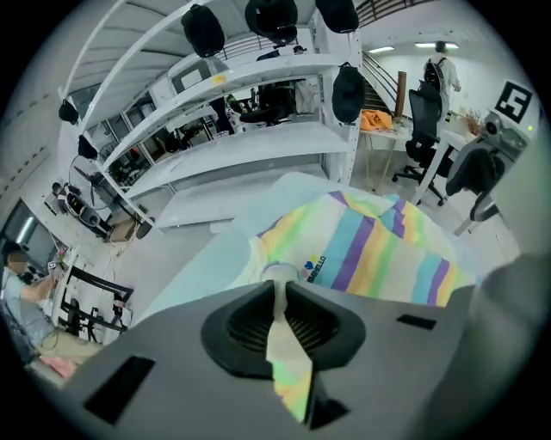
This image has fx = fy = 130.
How far is the printed chest logo at [314, 268] from me, looking through this camera?

7.8 inches.

How far is pixel [342, 142] from me, looking through this camera?

23.6 inches.

How far is pixel [212, 200] from me, looking through this camera?

48.0 inches.

How far is pixel [251, 197] from me, looking through this camera?

44.3 inches.

How far is pixel [186, 290] from me, looking through this camera?

8.1 inches.

